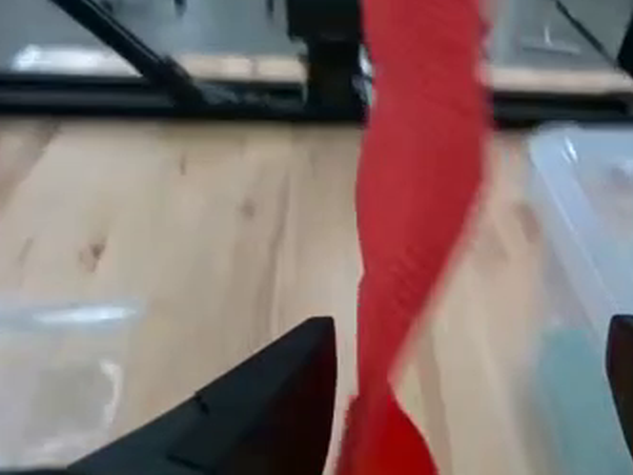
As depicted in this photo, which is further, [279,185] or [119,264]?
[279,185]

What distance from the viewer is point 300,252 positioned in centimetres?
47.6

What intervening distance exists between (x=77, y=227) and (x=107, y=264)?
5.5 centimetres

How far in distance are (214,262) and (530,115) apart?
38.4 centimetres

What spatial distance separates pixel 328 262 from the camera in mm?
465

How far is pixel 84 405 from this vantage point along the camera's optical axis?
1.201 feet

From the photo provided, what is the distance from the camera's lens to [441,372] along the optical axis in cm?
37.7

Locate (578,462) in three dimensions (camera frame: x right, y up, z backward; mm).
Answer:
(141, -121, -310)

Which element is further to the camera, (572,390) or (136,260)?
(136,260)

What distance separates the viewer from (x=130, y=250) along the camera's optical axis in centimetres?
48.0

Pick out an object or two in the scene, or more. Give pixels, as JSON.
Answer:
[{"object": "hanging strip", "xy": [414, 193]}]

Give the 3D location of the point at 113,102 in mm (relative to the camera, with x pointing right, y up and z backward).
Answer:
(-196, 133, -644)

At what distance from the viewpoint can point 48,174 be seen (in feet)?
1.852

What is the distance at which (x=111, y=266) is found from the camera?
466mm

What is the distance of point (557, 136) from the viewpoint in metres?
0.294

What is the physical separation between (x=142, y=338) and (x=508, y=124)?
434 millimetres

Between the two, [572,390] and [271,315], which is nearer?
[572,390]

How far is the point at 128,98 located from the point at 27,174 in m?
0.134
